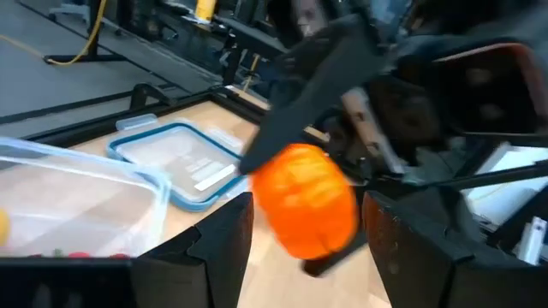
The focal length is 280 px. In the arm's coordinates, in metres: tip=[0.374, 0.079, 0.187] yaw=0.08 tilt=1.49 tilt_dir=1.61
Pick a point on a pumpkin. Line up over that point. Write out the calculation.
Pumpkin: at (305, 201)
Where the gripper would land: (302, 205)
Error right in the picture: about -0.003 m
Error up in the picture: about -0.007 m
Picture right, in the arm's axes = (cos(yaw), sin(yaw)) = (cos(0.08), sin(0.08)) = (0.997, 0.080)
Picture up, in the arm's axes = (-sin(yaw), cos(yaw)) = (-0.080, 0.997)
Move = error right * picture right + error up * picture up = -0.003 * (0.997, 0.080) + (-0.007) * (-0.080, 0.997) = (-0.002, -0.007) m
Target = tip + move = (0.374, 0.079) + (-0.002, -0.007) = (0.372, 0.072) m
Length of the move = sqrt((-0.002)^2 + (-0.007)^2) = 0.007 m
Lined up already (within 0.02 m)? 0.007 < 0.02, so yes
